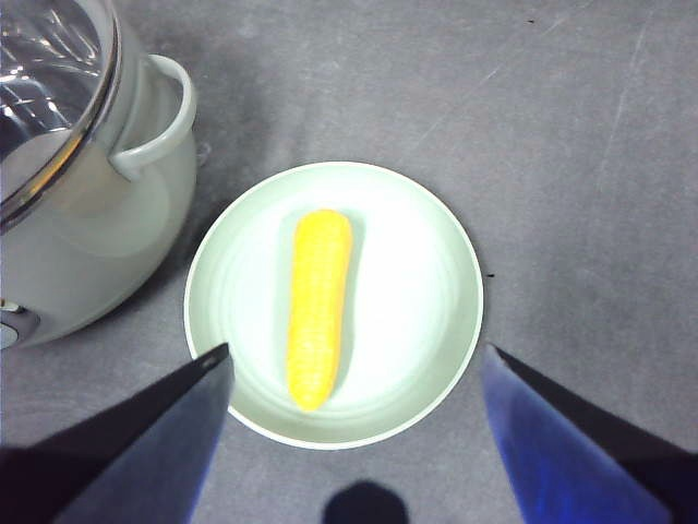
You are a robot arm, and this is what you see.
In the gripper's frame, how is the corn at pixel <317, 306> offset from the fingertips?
1.0in to the left; 2.7in down; 6.5in forward
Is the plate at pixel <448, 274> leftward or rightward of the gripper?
right
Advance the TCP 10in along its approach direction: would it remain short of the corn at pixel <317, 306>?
no
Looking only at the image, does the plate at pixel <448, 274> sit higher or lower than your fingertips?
higher
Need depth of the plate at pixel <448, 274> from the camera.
13.7in
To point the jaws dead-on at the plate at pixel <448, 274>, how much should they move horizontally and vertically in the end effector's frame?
2.6in to the right; 2.5in down
